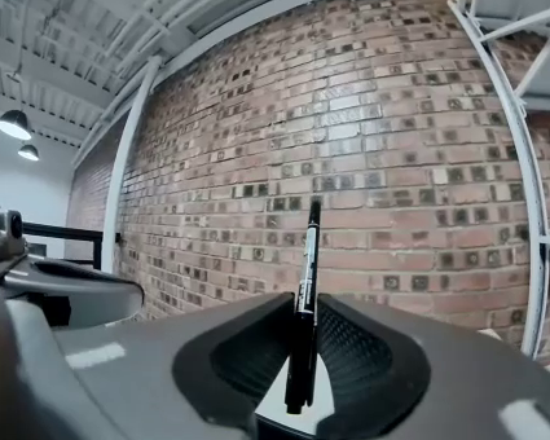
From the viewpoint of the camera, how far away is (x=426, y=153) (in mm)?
448

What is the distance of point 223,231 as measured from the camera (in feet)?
2.680

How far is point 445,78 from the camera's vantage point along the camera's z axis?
1.326ft

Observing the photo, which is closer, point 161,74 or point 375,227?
point 375,227

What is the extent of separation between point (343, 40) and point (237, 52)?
0.724 m

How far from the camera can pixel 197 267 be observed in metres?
0.881

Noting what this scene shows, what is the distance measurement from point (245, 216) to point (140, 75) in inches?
85.21

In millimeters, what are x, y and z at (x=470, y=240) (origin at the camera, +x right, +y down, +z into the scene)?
(516, 73, 372)

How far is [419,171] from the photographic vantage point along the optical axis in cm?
45.8

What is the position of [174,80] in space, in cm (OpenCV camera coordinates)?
(-94.5, -118.5, 141.8)

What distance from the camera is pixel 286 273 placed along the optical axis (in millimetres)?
650

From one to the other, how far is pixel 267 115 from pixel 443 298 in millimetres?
912

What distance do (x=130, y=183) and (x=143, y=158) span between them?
248 mm

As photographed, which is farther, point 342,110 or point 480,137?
point 342,110

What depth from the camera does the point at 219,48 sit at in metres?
1.134

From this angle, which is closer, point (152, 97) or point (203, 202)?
point (203, 202)

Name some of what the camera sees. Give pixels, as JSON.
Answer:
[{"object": "marker", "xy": [304, 298]}]

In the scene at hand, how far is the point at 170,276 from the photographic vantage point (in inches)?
39.00
